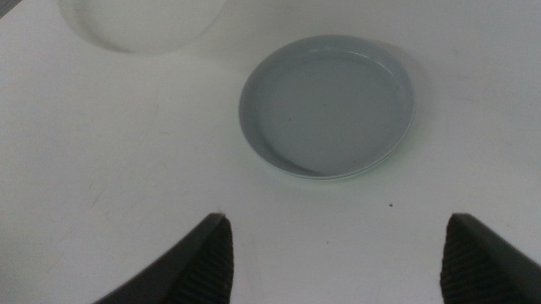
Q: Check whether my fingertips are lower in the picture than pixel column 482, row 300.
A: no
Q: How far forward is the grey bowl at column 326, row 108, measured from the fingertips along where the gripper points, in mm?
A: 361 millimetres
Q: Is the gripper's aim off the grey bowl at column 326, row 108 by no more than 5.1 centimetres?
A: no
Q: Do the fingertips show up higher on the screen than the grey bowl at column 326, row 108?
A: no
